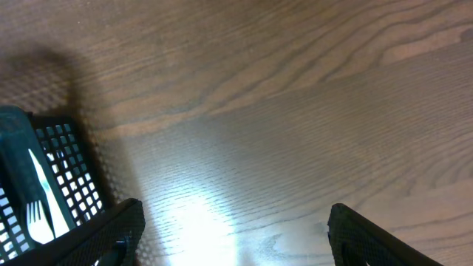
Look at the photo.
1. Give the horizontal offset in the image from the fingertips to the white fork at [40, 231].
left: 9.7 in
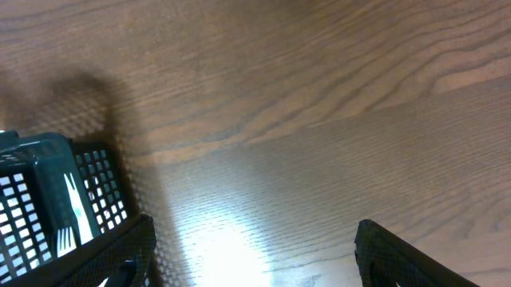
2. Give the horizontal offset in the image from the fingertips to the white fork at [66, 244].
left: 9.0 in
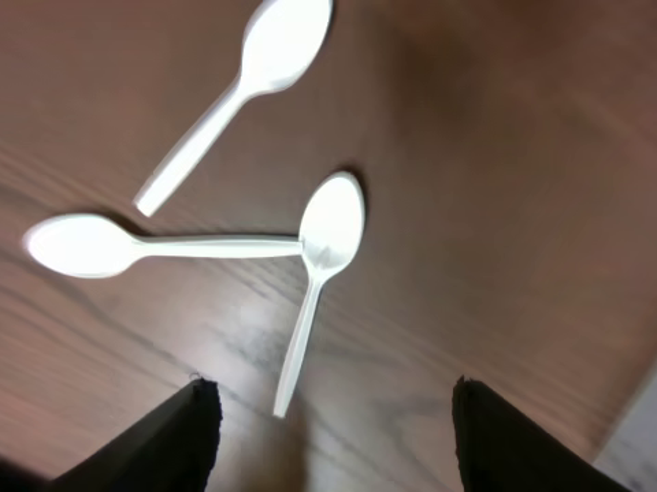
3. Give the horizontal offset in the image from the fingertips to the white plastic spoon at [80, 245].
left: 6.4 in
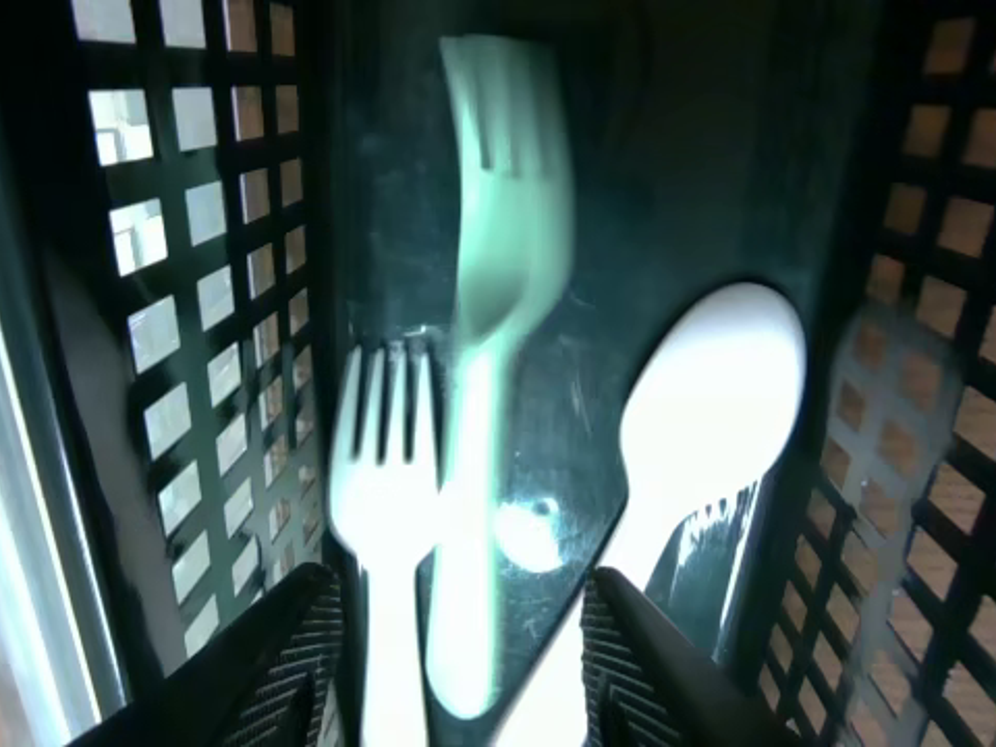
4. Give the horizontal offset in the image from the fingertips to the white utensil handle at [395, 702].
left: 0.7 in
